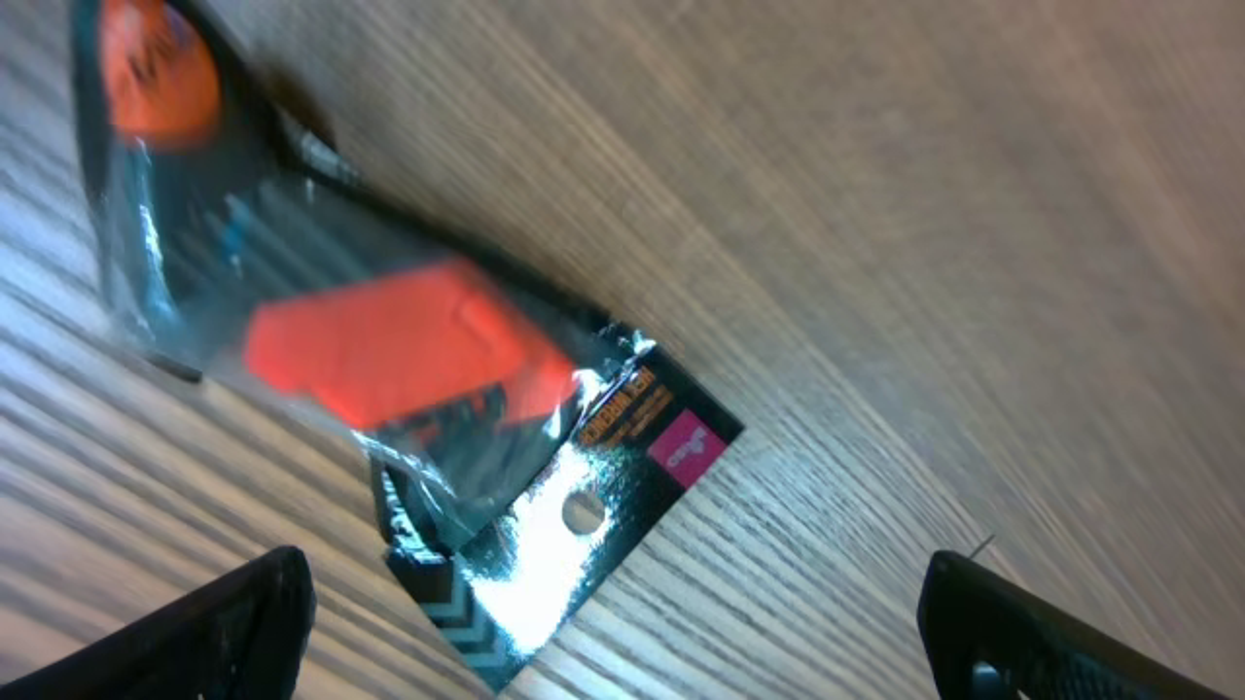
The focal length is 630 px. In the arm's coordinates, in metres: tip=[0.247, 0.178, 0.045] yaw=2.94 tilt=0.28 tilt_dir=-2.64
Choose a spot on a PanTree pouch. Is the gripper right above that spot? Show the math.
PanTree pouch: pixel (286, 290)
Going straight down, the gripper lands at: (570, 452)
Gap right in the picture ≈ -0.049 m
Gap up in the picture ≈ 0.041 m
Picture right, in the arm's axes = (cos(yaw), sin(yaw)) = (cos(2.94), sin(2.94)) = (-0.980, 0.200)
Picture up, in the arm's axes = (-sin(yaw), cos(yaw)) = (-0.200, -0.980)
Move = gap right * picture right + gap up * picture up = -0.049 * (-0.980, 0.200) + 0.041 * (-0.200, -0.980) = (0.040, -0.050) m
Target = tip + move = (0.247, 0.178) + (0.040, -0.050) = (0.287, 0.128) m
Length of the move = sqrt(0.040^2 + (-0.050)^2) = 0.064 m
Lined up (within 0.02 m)? 0.064 >= 0.02, so no
